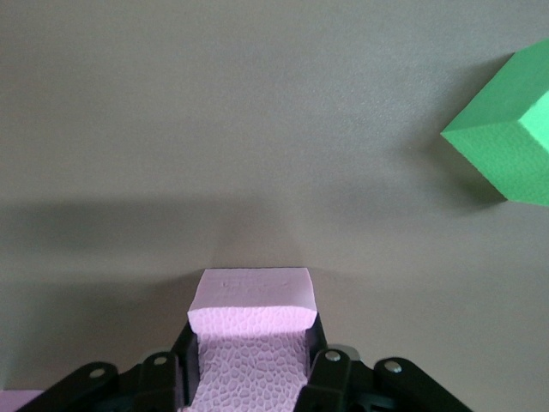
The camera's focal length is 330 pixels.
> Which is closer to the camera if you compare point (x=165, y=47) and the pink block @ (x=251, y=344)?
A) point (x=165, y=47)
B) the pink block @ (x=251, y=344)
B
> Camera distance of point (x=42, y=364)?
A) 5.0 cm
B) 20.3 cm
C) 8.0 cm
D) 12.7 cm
B
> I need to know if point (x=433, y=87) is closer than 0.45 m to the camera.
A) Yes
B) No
A
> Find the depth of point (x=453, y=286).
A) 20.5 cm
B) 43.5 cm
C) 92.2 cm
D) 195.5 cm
A
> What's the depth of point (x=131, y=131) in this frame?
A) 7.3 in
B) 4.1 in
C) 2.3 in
A
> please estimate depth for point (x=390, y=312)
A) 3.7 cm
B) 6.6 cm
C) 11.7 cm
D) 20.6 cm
D
